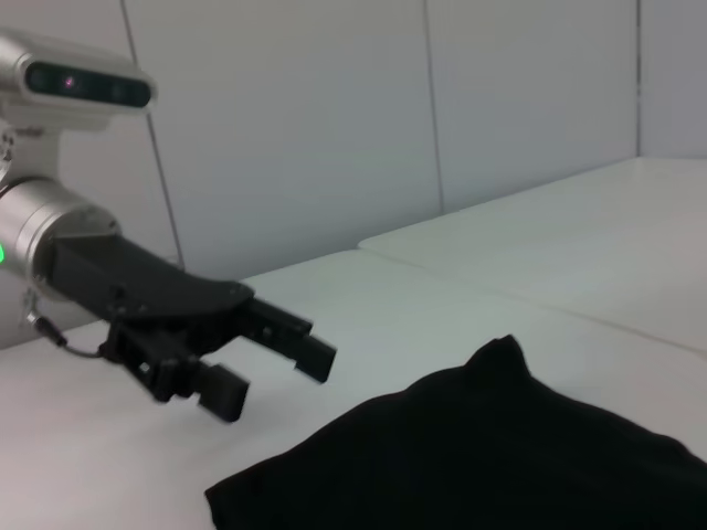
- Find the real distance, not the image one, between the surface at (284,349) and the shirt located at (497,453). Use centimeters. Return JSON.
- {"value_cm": 14.0}
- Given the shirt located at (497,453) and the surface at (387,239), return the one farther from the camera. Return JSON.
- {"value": "surface at (387,239)"}
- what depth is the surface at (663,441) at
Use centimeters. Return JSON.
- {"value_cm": 38.1}
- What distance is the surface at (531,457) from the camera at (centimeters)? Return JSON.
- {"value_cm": 38.4}
